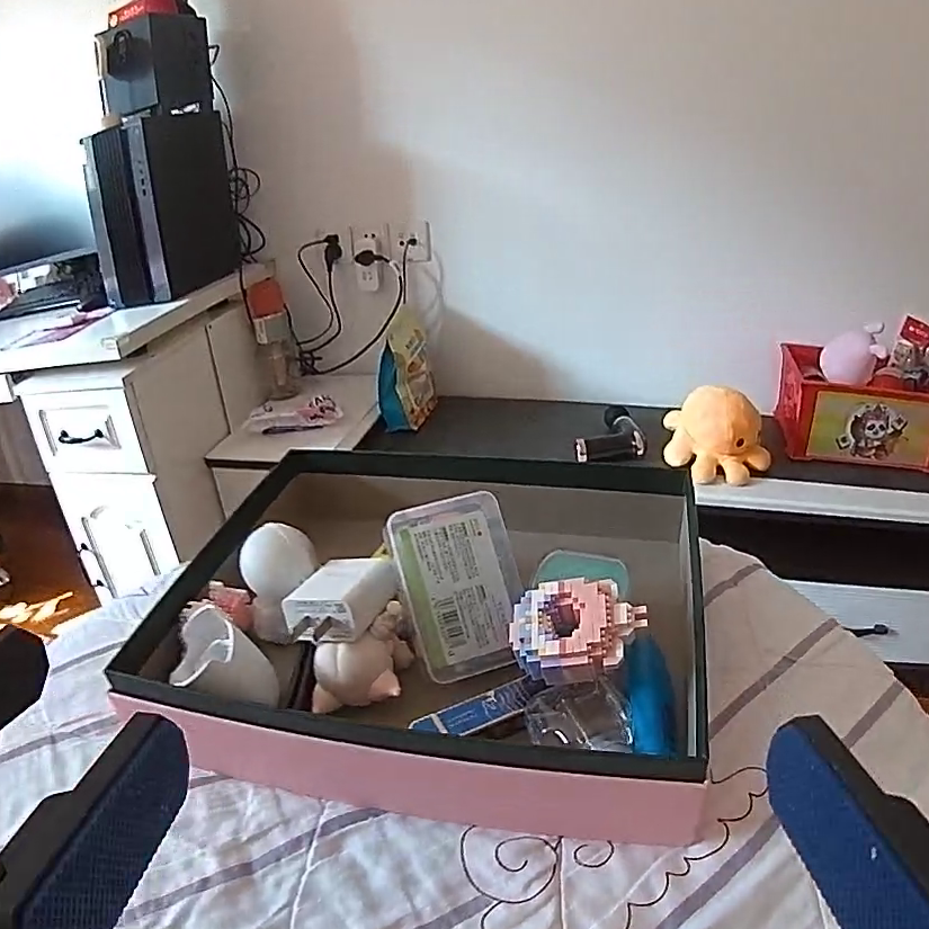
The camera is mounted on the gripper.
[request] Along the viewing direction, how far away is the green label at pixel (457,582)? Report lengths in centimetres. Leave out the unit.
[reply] 34.0
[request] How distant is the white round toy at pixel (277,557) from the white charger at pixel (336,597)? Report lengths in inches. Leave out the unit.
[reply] 2.2
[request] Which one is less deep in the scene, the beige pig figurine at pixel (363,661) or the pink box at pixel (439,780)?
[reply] pink box
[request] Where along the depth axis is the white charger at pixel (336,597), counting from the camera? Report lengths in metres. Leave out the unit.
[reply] 0.324
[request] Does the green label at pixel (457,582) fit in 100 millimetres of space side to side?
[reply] yes
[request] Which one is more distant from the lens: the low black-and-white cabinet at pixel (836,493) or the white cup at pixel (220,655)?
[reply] low black-and-white cabinet
